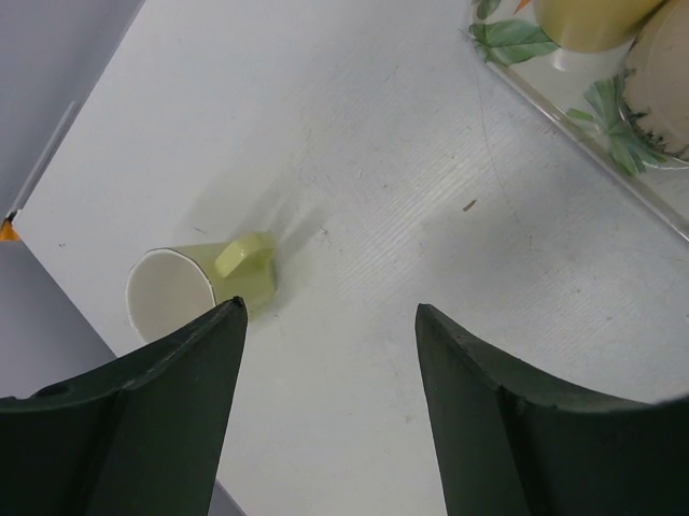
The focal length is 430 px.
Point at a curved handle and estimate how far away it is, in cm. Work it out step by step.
Pixel: (254, 247)
Edges: (214, 261), (276, 244)
Size in pixels = sqrt((276 - 214)^2 + (261 - 244)^2) = 64 px
Actual size ≈ 4.8 cm
Distance = focal length * actual size / size in pixels = 430 * 4.8 / 64 = 32.2 cm
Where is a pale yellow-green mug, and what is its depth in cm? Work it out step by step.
Pixel: (176, 284)
Edges: (126, 302), (271, 266)
Size in pixels = sqrt((271 - 126)^2 + (302 - 266)^2) = 149 px
Actual size ≈ 11.8 cm
Distance = focal length * actual size / size in pixels = 430 * 11.8 / 149 = 34.1 cm
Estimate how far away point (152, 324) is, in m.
0.322
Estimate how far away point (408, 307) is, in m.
0.362
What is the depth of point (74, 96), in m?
0.446
